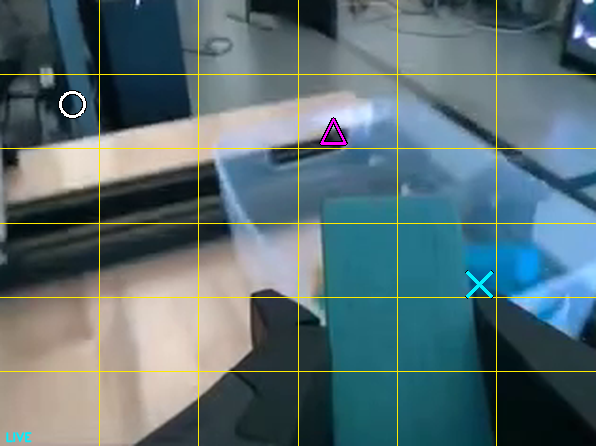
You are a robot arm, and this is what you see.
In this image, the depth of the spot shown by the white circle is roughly 171.4 cm.
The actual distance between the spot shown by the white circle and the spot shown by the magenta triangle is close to 146.7 cm.
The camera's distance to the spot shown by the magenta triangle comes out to 41.5 cm.
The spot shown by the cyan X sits 32.1 cm from the camera.
